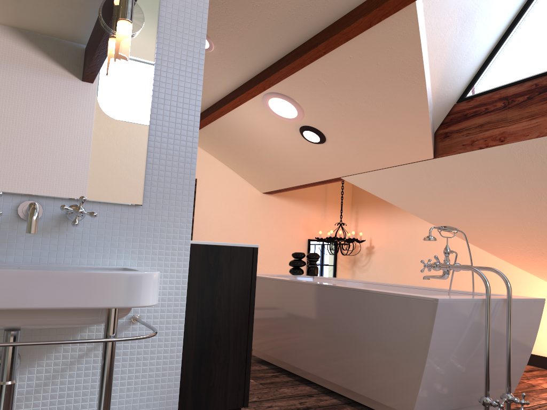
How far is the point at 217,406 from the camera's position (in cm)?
184

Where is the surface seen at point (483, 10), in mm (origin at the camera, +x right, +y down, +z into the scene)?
(1230, -1250, 2777)

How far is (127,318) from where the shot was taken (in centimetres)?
143

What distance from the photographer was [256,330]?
359cm

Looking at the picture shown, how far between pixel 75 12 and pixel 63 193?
0.54 m

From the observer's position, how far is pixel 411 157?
348 centimetres

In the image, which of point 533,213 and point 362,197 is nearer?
point 533,213

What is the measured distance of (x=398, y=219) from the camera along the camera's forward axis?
18.0 ft

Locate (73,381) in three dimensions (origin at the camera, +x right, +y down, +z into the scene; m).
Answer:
(-0.57, 0.45, 1.36)

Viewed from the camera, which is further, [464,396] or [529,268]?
[529,268]

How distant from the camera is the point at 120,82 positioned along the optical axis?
1.44m

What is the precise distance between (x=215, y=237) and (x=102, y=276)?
423cm

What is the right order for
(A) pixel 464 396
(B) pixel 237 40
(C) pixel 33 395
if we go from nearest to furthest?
1. (C) pixel 33 395
2. (A) pixel 464 396
3. (B) pixel 237 40

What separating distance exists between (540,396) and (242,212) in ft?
11.3

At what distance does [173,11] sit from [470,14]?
6.43ft

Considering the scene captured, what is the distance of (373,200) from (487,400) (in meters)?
3.88

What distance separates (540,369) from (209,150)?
377 centimetres

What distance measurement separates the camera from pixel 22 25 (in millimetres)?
1324

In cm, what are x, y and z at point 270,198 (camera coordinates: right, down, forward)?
(-4, -31, 566)

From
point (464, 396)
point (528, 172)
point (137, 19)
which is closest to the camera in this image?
point (137, 19)

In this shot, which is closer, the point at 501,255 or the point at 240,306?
the point at 240,306

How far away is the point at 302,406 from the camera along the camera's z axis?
2599 millimetres

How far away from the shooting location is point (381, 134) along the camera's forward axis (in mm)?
3417
